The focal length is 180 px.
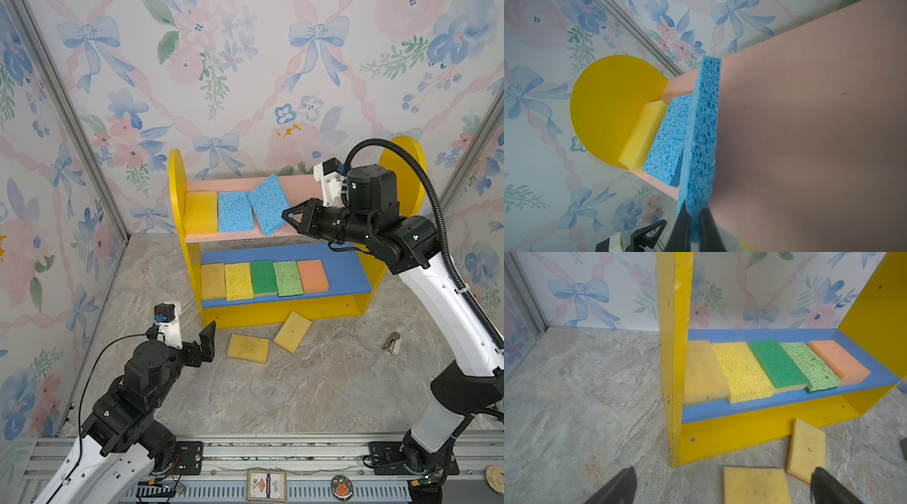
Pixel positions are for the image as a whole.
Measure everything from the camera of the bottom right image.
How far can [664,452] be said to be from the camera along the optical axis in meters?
0.356

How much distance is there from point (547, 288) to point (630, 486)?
25.34 inches

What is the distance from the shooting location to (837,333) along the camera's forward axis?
0.473 metres

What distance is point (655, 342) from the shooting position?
580 millimetres

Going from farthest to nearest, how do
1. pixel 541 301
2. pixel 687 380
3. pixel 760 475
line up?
pixel 541 301
pixel 760 475
pixel 687 380

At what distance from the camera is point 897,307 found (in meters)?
0.361

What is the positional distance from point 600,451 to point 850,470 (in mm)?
503

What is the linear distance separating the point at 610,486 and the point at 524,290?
644 millimetres

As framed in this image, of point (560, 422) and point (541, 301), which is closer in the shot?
point (560, 422)

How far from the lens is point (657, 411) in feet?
1.356

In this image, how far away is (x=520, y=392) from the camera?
1.344ft

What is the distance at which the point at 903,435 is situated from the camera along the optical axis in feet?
1.471

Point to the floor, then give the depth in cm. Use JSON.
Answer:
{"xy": [565, 403], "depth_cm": 40.3}

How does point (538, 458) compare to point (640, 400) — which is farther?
point (640, 400)

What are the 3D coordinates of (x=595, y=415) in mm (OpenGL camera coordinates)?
(-219, -68, -394)

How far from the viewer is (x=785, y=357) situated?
1.071 ft

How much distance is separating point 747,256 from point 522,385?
0.627 meters

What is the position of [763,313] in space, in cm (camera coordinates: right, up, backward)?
(21.8, 22.6, -65.9)
